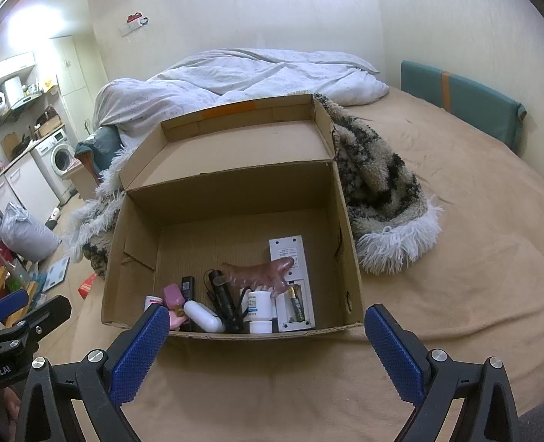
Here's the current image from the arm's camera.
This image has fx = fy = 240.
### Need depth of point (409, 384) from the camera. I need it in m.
0.056m

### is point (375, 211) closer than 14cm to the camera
no

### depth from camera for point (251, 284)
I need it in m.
0.267m

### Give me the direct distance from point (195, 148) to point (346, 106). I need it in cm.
87.1cm

